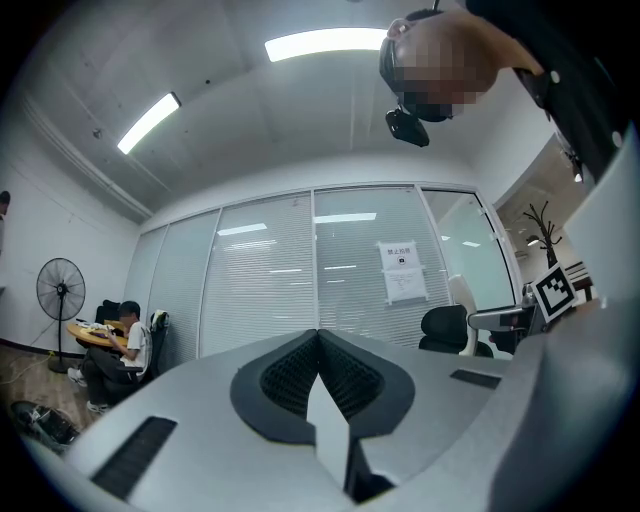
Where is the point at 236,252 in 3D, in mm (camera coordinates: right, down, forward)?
(-742, -35, 1298)

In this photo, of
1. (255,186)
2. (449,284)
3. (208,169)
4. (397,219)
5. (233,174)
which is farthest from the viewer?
(208,169)

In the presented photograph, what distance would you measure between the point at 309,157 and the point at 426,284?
5.922 ft

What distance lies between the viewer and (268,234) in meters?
1.32

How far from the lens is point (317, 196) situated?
1.40 meters

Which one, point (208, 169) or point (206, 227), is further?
point (208, 169)

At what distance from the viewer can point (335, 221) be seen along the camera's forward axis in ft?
4.19

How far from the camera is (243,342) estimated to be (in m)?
1.01

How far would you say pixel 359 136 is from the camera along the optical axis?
1629mm

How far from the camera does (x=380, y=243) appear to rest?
3.774 ft

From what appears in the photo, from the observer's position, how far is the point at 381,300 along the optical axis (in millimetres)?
1006

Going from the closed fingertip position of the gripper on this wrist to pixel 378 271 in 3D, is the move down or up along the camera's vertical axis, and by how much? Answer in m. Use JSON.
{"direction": "down", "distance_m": 0.061}

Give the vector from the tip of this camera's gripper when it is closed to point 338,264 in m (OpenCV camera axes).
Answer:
(0.157, 0.009, 1.031)

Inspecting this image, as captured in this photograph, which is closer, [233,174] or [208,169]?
[233,174]

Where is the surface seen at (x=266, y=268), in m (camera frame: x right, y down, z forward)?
(-0.414, 0.101, 1.202)

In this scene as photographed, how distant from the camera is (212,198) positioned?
163.3 centimetres

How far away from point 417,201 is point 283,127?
1.98 metres

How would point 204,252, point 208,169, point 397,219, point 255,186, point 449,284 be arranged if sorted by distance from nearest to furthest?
1. point 449,284
2. point 397,219
3. point 204,252
4. point 255,186
5. point 208,169

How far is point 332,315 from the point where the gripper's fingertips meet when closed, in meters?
0.98

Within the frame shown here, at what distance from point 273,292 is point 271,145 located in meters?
2.07

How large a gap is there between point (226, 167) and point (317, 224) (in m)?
1.78

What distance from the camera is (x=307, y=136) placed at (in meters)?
1.82

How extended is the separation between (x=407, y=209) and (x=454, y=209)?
0.60 metres

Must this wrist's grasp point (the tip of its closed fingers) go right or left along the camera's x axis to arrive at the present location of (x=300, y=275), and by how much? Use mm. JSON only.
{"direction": "left", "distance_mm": 134}

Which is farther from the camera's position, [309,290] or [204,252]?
[204,252]

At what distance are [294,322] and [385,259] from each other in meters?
0.83

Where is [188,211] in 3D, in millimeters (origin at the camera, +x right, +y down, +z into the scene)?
(-1742, -610, 1641)
